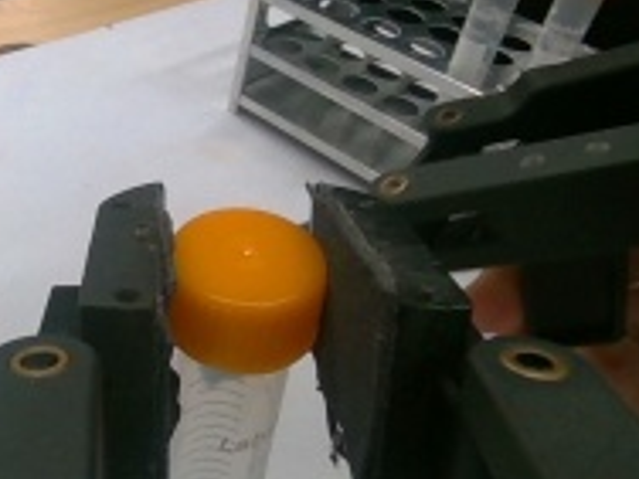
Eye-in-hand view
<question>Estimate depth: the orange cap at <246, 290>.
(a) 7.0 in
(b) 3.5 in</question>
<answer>(b) 3.5 in</answer>
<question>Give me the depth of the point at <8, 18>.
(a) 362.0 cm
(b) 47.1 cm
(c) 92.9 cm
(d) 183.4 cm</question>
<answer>(b) 47.1 cm</answer>
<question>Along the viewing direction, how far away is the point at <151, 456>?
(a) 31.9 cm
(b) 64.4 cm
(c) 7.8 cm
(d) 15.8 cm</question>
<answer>(c) 7.8 cm</answer>
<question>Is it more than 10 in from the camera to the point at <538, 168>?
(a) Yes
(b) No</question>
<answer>(b) No</answer>
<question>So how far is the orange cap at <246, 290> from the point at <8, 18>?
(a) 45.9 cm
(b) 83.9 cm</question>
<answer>(a) 45.9 cm</answer>
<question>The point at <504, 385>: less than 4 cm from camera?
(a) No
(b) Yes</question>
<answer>(a) No</answer>
